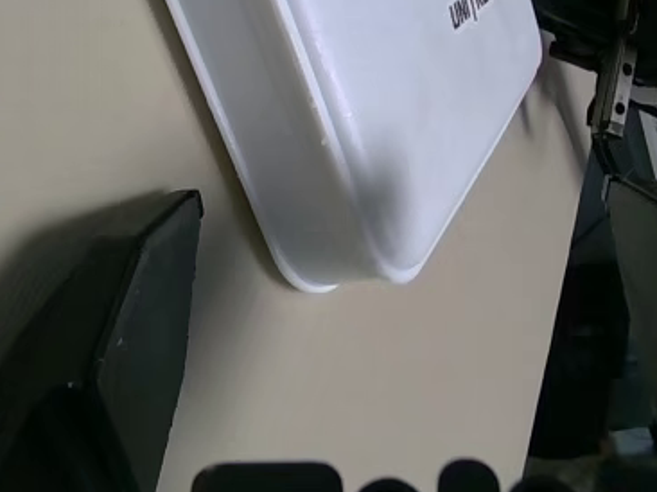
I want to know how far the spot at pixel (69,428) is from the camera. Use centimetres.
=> Roughly 8.3 centimetres.
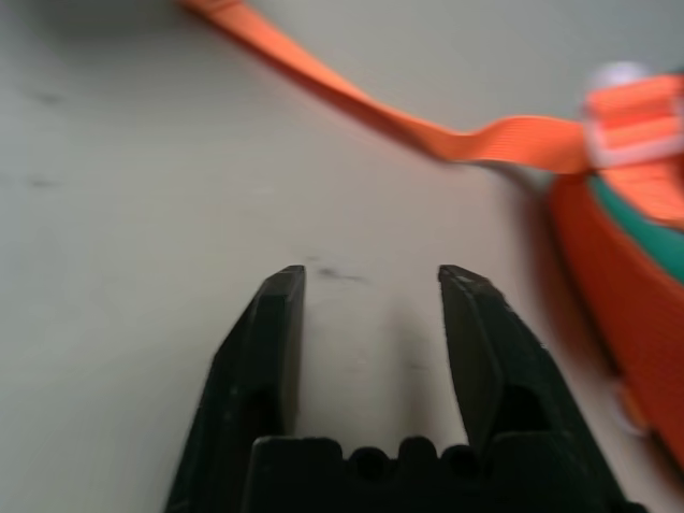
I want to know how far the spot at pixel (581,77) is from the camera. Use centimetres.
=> Roughly 30.8 centimetres.
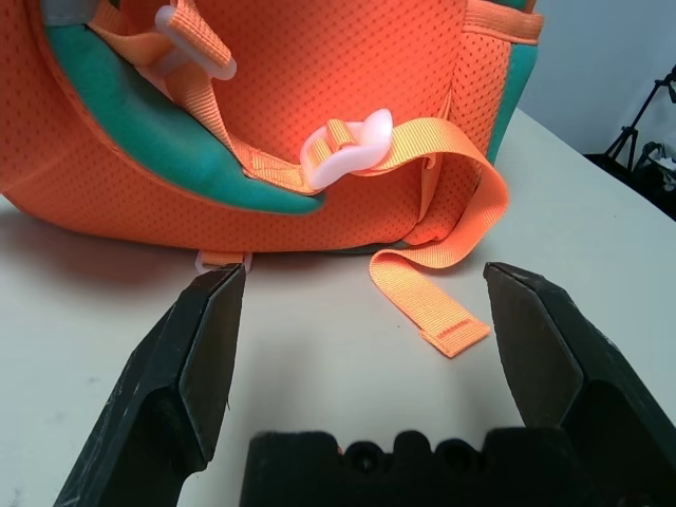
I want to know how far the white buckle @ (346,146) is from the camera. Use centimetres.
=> Roughly 15.0 centimetres.
